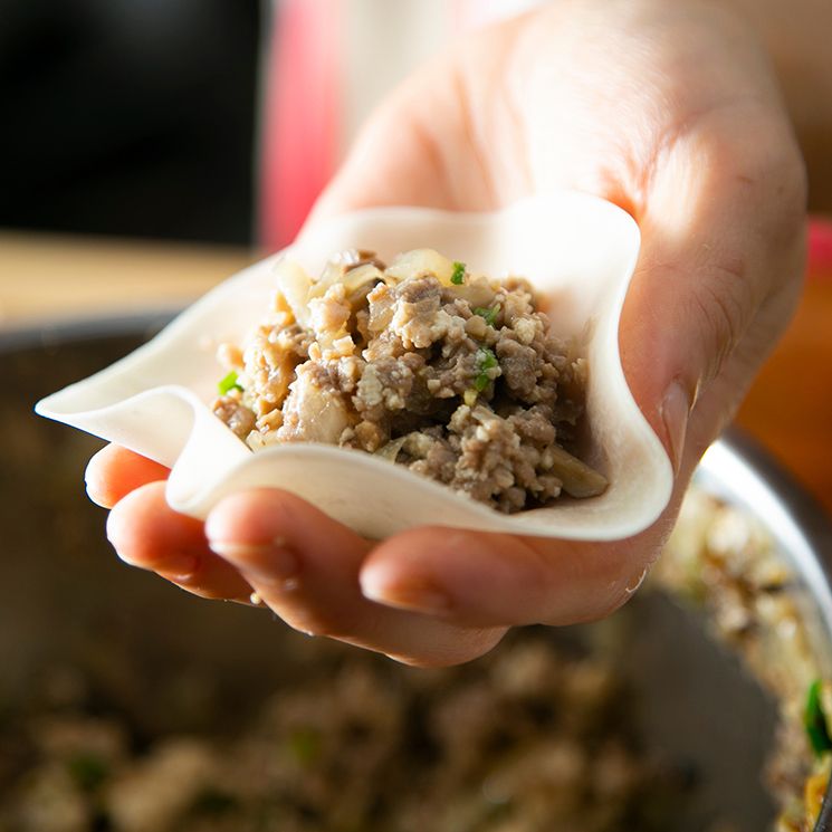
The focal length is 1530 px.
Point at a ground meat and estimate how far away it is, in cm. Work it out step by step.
Pixel: (419, 378)
Opposite edges: (221, 347), (580, 418)
Size in pixels = sqrt((580 - 221)**2 + (418 - 347)**2) = 366 px
Real size ~ 5.5 cm
Depth = focal length * real size / size in pixels = 1530 * 5.5 / 366 = 23.0 cm
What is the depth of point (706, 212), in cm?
23.7
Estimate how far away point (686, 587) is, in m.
0.309
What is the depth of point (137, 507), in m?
0.211
